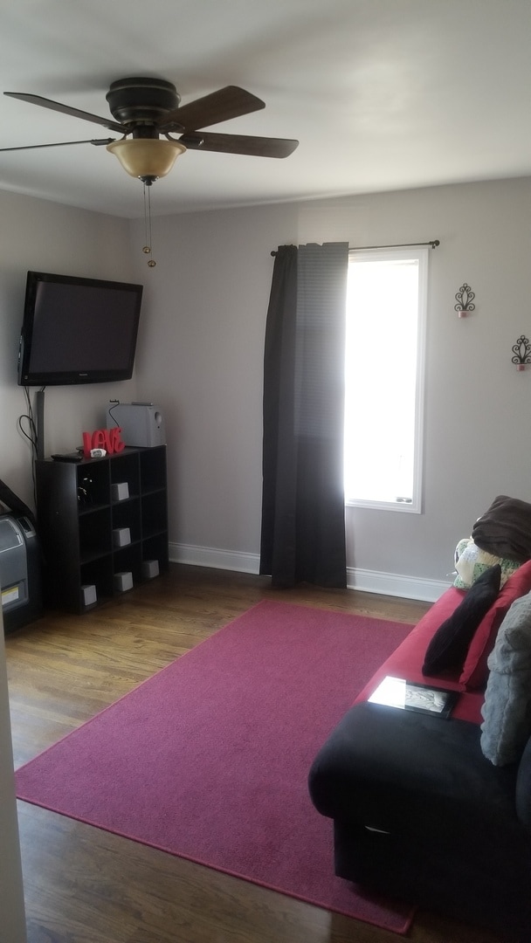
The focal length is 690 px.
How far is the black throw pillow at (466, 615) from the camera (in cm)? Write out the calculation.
Opposite edges: (495, 565), (440, 678)
Real span ≈ 43.8 cm
Apparent span = √((495 − 440)² + (678 − 565)²) = 126 px
Depth = focal length × real span / apparent span = 690 × 43.8 / 126 = 239.9 cm
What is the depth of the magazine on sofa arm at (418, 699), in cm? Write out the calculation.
Opposite edges: (375, 688), (454, 707)
Real span ≈ 26.8 cm
Apparent span = √((454 − 375)² + (707 − 688)²) = 81 px
Depth = focal length × real span / apparent span = 690 × 26.8 / 81 = 228.3 cm
